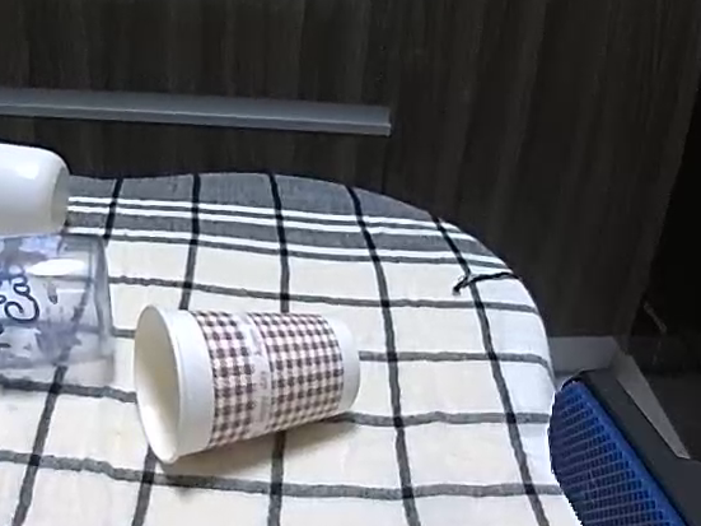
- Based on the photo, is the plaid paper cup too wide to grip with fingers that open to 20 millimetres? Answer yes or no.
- Yes
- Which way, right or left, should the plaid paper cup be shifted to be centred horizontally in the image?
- Right
